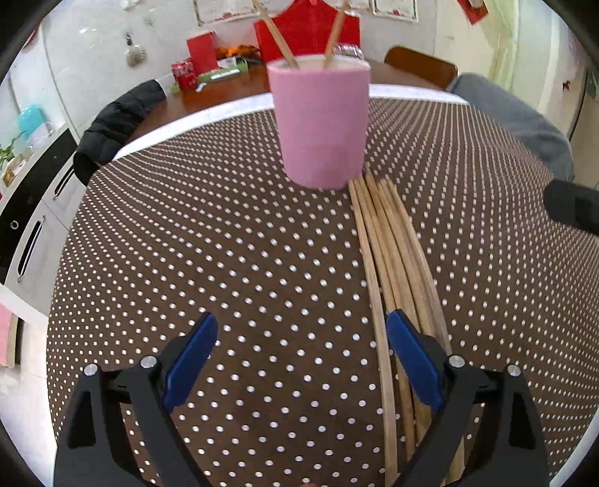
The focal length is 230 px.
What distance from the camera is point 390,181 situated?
196mm

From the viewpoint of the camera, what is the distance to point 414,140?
0.243 m

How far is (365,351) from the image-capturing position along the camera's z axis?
123mm

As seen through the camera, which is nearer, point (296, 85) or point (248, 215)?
point (296, 85)

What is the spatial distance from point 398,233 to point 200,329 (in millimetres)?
146

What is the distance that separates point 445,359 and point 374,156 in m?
0.213

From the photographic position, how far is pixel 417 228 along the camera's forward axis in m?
0.168

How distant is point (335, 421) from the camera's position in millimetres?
101

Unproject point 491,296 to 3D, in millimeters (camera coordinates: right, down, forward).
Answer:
(144, 35, 128)

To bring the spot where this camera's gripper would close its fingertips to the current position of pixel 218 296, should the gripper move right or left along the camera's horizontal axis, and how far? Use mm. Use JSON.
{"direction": "left", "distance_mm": 57}

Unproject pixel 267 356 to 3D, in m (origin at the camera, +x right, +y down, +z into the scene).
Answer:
(-0.020, 0.063, 0.125)

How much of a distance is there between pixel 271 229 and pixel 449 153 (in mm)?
242

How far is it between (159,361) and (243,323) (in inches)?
2.90

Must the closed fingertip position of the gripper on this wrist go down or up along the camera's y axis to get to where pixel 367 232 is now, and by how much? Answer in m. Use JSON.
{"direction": "up", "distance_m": 0.048}

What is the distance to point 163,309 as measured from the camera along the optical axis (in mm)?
144

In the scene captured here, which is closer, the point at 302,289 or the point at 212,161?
the point at 302,289

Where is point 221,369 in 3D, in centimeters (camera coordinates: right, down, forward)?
(-4.9, 7.2, 12.2)

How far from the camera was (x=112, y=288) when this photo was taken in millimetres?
155

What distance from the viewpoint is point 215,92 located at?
458 millimetres

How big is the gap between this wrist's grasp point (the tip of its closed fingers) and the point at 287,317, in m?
0.013

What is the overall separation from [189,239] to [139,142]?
1.099ft

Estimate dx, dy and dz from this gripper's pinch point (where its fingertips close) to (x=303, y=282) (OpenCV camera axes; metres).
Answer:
(0.001, -0.014, 0.021)

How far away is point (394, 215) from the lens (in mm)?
174

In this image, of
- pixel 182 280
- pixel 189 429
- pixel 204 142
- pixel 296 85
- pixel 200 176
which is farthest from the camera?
pixel 204 142

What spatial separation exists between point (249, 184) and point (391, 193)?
5.20 inches

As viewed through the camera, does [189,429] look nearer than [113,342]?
Yes

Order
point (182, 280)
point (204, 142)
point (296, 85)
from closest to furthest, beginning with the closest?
point (296, 85) < point (182, 280) < point (204, 142)
